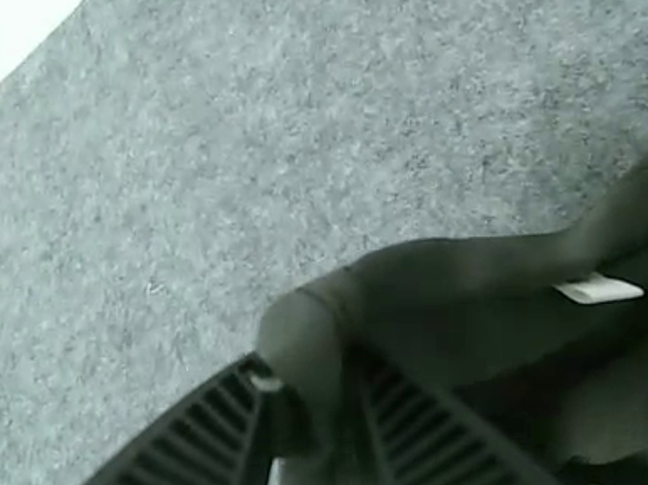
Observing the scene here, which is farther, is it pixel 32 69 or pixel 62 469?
pixel 32 69

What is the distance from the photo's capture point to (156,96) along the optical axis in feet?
1.182

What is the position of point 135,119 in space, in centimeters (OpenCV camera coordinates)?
(-9.0, -5.9, 36.6)

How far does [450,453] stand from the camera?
0.098 m

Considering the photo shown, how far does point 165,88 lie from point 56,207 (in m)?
0.084

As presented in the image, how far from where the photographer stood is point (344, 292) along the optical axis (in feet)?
0.424

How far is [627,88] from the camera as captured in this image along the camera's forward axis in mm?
242

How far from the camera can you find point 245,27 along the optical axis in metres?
0.342

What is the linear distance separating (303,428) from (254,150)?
214 millimetres

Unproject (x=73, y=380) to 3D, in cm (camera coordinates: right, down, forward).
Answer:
(-11.3, 6.2, 35.1)

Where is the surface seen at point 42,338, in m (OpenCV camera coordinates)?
(-0.133, 0.045, 0.369)

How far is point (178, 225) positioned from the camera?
33.6 centimetres

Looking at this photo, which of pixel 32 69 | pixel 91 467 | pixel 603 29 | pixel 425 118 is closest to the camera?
pixel 603 29

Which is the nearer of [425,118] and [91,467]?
[425,118]

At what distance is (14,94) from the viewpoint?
0.426m

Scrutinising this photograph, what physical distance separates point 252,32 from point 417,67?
89 mm

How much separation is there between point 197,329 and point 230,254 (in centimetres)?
3.4

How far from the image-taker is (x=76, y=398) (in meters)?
0.348

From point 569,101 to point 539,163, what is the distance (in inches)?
0.92

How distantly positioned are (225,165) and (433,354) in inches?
7.94

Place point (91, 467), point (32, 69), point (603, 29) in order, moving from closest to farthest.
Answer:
1. point (603, 29)
2. point (91, 467)
3. point (32, 69)

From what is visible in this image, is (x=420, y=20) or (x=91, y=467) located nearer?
(x=420, y=20)

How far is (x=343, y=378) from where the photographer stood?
120 millimetres
